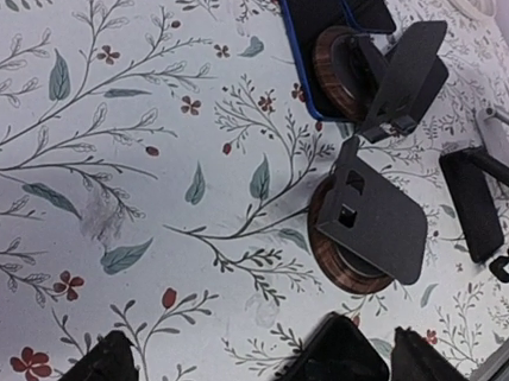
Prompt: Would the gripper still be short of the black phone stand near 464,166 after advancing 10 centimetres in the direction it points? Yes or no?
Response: Yes

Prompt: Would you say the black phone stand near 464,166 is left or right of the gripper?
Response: right

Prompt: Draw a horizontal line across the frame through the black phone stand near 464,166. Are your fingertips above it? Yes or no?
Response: No

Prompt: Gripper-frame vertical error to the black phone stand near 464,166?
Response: Down by 9.4 centimetres

